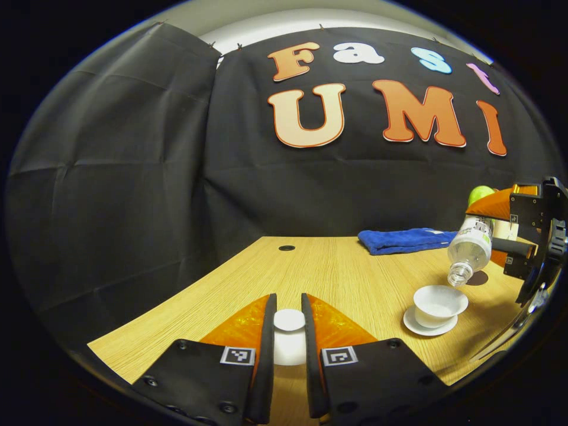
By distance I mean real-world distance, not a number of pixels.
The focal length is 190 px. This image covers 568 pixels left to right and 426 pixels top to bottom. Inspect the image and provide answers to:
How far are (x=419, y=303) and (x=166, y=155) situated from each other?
0.792 m

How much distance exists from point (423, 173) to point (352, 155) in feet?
0.970

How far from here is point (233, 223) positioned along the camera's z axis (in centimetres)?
81.5

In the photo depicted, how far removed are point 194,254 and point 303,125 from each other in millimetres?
712

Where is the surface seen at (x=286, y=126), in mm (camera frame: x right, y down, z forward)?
(10, -404, 710)

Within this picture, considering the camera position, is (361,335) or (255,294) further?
(255,294)

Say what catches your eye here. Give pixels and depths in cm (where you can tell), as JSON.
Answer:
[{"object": "wooden table", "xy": [332, 273], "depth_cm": 44.3}, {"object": "open white teacup", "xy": [440, 302]}, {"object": "small white teacup lid", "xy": [289, 323], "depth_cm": 10.1}, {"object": "folded blue cloth", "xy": [404, 240], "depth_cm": 52.0}, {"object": "uncapped water bottle", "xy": [468, 245]}]

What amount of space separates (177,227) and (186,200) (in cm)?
11.8

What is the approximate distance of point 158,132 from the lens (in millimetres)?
498

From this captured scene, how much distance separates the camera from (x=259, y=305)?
0.124 meters

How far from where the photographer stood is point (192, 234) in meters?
0.643

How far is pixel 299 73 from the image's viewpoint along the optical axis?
2.098 ft

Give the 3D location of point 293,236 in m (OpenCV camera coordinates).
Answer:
(0.039, 0.116, 0.796)

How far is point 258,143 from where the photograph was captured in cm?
75.5

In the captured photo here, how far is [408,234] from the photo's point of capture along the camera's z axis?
1.854 ft

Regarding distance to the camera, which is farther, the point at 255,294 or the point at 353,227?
the point at 353,227

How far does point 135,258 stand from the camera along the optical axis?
0.420 metres

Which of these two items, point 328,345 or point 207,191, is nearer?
point 328,345
